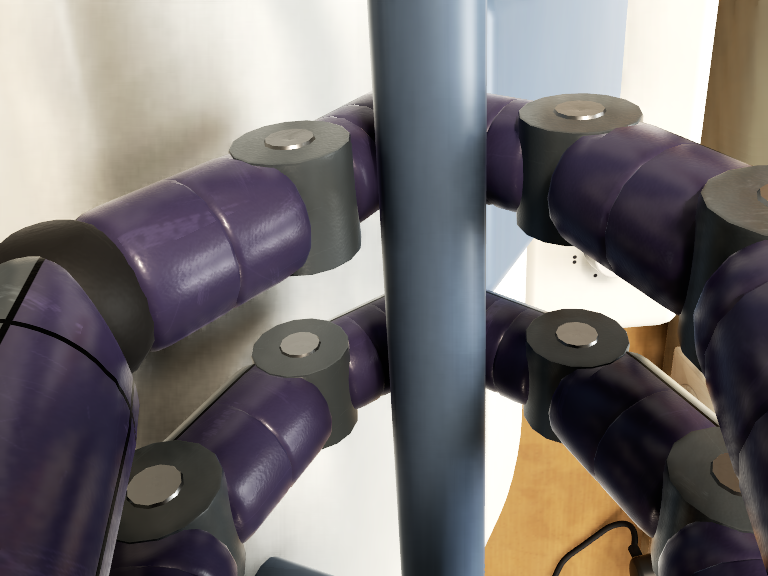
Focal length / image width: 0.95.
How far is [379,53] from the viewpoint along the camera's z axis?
0.357 ft

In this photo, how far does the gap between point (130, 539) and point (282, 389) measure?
3.7cm

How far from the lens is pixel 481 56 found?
0.358ft

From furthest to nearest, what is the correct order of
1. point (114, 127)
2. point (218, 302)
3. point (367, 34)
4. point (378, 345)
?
point (367, 34), point (378, 345), point (114, 127), point (218, 302)

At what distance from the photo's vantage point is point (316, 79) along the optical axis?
179 mm

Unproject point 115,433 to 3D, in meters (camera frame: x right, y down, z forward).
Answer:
(-0.026, 0.014, 0.071)

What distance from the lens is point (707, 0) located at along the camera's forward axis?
1.410ft

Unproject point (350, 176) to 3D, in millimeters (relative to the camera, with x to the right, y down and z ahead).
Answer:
(-5, -18, 116)

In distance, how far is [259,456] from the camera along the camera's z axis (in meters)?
0.124

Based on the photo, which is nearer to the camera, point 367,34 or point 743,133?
point 367,34

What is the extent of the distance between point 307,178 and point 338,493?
0.138 metres

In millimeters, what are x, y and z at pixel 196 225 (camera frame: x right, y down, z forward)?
(-25, -8, 98)

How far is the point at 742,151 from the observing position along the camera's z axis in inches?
20.48

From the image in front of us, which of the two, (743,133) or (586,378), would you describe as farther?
(743,133)

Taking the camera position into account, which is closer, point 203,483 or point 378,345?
point 203,483

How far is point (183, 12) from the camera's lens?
5.30 inches

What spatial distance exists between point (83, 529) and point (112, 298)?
35mm

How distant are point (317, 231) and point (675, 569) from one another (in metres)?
0.071

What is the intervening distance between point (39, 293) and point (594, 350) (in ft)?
0.314

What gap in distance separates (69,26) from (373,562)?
0.202 meters

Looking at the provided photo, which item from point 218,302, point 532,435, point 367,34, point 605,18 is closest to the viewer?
point 218,302

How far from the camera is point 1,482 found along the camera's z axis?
57mm

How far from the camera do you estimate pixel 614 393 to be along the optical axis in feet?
0.412
